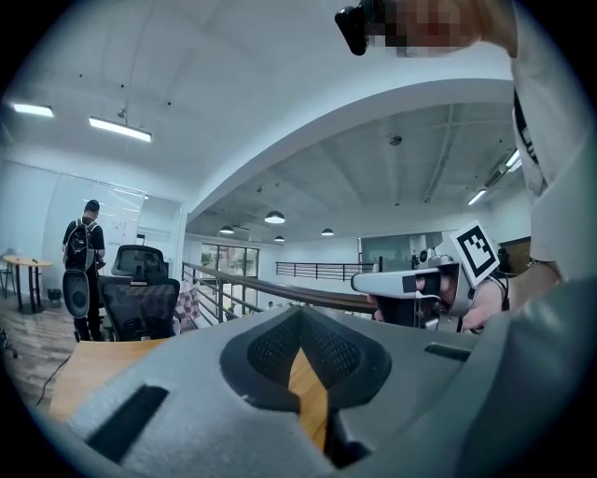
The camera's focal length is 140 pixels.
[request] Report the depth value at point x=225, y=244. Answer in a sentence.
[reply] The z-distance from the camera to point x=225, y=244 is 6186 millimetres.
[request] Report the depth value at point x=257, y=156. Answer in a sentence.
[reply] The z-distance from the camera to point x=257, y=156 is 1250 millimetres.
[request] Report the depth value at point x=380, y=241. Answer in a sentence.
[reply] The z-distance from the camera to point x=380, y=241 is 6123 millimetres.
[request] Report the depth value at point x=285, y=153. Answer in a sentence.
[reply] The z-distance from the camera to point x=285, y=153 is 1213 millimetres.
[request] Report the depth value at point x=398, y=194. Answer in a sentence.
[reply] The z-distance from the camera to point x=398, y=194 is 4619 millimetres.
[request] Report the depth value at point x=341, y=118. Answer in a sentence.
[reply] The z-distance from the camera to point x=341, y=118 is 812 millimetres.
